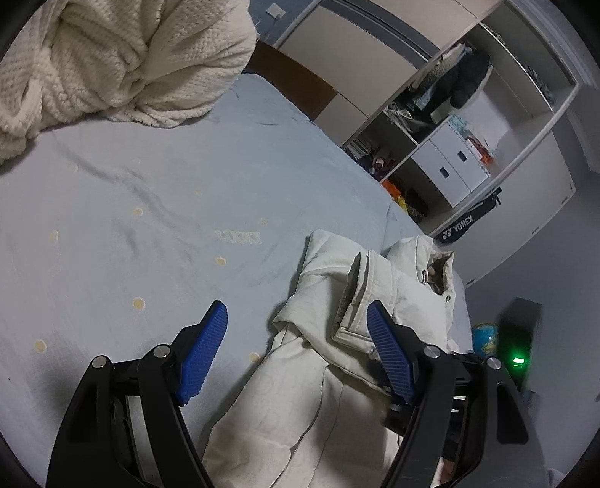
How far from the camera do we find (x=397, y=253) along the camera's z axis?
51.5 centimetres

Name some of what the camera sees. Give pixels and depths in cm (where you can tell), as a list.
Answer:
- dark racket bag (466, 224): 174.9 cm
- cream knitted blanket (119, 60)
- open wardrobe (462, 121): 129.4 cm

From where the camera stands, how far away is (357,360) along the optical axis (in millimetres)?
227

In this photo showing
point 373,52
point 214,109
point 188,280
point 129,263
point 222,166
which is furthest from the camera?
point 373,52

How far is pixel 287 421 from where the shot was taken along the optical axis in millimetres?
153

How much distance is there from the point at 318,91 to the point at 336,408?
3.862ft

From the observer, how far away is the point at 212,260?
0.861ft

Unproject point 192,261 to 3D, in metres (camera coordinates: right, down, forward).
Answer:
(-0.120, 0.020, 0.243)

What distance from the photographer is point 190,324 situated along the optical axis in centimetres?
20.0

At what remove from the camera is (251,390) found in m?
0.16

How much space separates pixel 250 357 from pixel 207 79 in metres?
0.50

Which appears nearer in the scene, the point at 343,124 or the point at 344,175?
the point at 344,175

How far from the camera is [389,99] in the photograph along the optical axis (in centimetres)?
124.0

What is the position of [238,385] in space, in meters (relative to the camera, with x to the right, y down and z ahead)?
(-0.059, 0.136, 0.191)

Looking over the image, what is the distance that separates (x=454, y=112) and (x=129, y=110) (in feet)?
5.82

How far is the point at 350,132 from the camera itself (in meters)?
1.43

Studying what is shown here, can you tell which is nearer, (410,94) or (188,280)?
(188,280)

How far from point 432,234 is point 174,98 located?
66.68 inches
